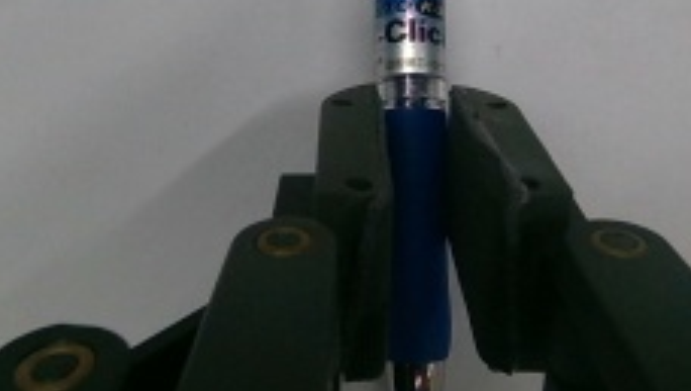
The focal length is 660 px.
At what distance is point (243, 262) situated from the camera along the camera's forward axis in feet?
0.23

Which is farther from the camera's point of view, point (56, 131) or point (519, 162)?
point (56, 131)

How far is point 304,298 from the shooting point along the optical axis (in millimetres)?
65

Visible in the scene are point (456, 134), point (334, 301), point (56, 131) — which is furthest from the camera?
point (56, 131)

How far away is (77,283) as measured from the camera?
0.11 metres

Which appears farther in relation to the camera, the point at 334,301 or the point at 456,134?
the point at 456,134

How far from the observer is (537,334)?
0.08 metres

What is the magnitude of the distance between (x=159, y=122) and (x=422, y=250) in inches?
1.99

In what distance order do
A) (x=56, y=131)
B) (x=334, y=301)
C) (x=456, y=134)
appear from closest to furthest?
(x=334, y=301), (x=456, y=134), (x=56, y=131)

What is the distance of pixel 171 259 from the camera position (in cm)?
11.3

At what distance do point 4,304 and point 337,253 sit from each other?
0.07 meters

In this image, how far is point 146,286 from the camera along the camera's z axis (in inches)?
4.43

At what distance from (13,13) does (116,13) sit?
17 millimetres

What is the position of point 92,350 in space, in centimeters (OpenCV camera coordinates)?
(-2.4, 1.4, 6.4)

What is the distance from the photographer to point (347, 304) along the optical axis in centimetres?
8.0

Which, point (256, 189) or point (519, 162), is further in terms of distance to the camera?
point (256, 189)

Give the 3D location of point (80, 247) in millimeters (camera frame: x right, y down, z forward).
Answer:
(-44, 8, 112)

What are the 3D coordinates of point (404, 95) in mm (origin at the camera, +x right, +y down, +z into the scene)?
(9, -14, 93)

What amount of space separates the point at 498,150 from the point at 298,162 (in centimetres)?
4.2

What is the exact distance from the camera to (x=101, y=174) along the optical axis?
113mm

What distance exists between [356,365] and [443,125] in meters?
0.04

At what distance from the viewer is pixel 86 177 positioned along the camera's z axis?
4.43 inches

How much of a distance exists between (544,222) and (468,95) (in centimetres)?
2.5
